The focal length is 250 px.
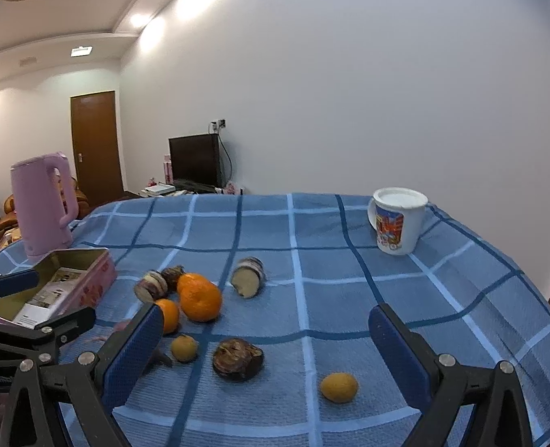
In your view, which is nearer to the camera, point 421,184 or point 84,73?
point 421,184

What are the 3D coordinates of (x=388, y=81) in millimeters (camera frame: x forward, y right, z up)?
(1050, 598, 747)

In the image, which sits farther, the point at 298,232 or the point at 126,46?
the point at 126,46

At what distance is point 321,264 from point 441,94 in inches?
45.13

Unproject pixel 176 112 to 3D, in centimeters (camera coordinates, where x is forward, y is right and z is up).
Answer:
(231.7, -103.1, 119.9)

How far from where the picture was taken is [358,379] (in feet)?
0.601

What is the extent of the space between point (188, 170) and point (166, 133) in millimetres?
819

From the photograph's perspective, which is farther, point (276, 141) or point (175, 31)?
point (175, 31)

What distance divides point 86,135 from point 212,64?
3.035 m

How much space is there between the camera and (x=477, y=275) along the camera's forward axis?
0.257 metres

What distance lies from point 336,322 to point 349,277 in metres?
0.097

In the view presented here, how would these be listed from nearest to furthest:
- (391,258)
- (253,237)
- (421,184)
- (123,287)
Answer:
(123,287) < (391,258) < (253,237) < (421,184)

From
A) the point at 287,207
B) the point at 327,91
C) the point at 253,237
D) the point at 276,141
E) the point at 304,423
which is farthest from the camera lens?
the point at 276,141

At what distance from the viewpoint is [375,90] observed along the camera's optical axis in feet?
3.658

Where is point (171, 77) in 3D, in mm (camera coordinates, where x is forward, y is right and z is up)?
(2228, -1117, 1629)

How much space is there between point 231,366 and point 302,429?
0.263 feet

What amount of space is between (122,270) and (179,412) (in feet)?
0.941

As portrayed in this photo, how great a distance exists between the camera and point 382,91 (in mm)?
1090

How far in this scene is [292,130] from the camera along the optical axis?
1530mm

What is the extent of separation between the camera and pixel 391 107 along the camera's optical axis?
1.095m

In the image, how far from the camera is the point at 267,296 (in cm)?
30.6

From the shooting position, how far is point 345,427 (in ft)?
0.453

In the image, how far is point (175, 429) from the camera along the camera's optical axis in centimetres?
13.2
